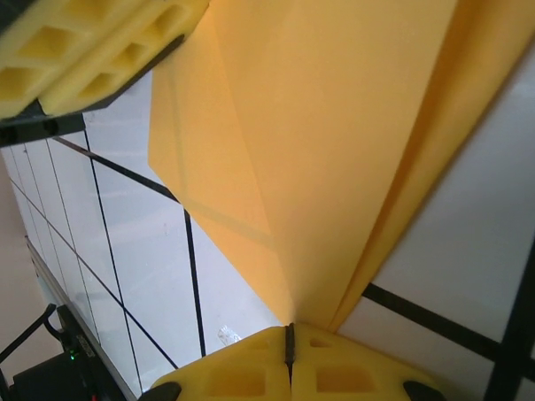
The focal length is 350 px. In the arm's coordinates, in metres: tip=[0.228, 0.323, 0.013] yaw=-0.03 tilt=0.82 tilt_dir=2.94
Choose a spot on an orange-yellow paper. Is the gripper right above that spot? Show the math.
Orange-yellow paper: at (286, 105)
Spot straight below the gripper: (299, 339)
Offset right in the image ~ -0.001 m
Offset up in the image ~ 0.061 m
Image right, in the arm's axes = (cos(yaw), sin(yaw)) = (cos(-0.03), sin(-0.03)) = (1.000, -0.030)
Image up, in the arm's axes = (-sin(yaw), cos(yaw)) = (0.030, 1.000)
Move = offset right * image right + offset up * image up = -0.001 * (1.000, -0.030) + 0.061 * (0.030, 1.000) = (0.001, 0.061) m
New position = tip + move = (0.228, 0.323) + (0.001, 0.061) = (0.229, 0.384) m
Distance to move = sqrt(0.001**2 + 0.061**2) = 0.061 m
Lined up (within 0.02 m)? 0.061 >= 0.02, so no
